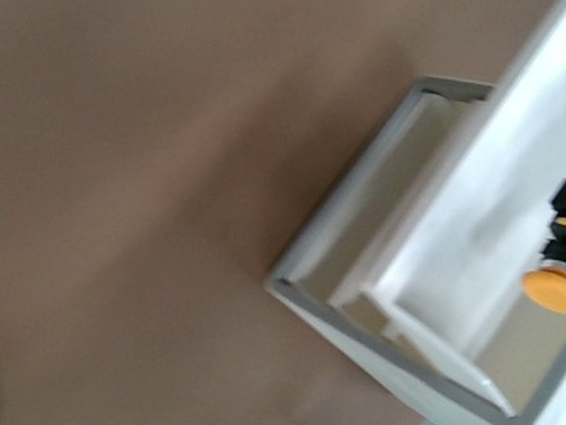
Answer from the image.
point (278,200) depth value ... 24 inches.
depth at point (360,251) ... 24 inches.
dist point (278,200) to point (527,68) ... 11 inches.
